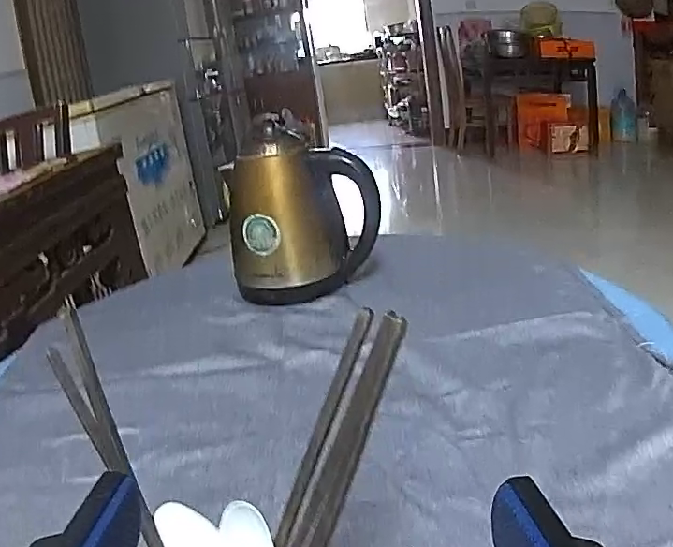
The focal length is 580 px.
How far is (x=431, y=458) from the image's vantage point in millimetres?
433

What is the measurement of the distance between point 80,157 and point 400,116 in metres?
4.069

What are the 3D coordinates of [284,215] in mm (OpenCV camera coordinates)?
(-64, -71, 705)

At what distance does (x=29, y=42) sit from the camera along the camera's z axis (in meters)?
2.295

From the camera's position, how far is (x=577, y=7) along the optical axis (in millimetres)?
4071

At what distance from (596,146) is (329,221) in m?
3.987

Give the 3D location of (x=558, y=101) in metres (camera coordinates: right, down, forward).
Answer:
(1.632, -1.287, 3.899)

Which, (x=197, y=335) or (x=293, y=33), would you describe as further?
(x=293, y=33)

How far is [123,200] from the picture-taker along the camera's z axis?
1143mm

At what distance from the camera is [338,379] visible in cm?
21.7

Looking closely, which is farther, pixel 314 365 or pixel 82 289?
pixel 82 289

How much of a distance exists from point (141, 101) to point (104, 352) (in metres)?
1.802

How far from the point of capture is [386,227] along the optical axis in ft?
9.194

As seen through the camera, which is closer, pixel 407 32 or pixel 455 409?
pixel 455 409

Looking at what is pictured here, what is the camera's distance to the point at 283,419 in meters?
0.508

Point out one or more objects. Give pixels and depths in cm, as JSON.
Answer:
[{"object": "bronze kettle", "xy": [293, 228], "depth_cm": 70.9}, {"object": "grey tablecloth", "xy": [490, 415], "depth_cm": 47.3}]

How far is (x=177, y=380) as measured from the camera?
58.9cm

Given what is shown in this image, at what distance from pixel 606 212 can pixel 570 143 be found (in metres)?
1.425
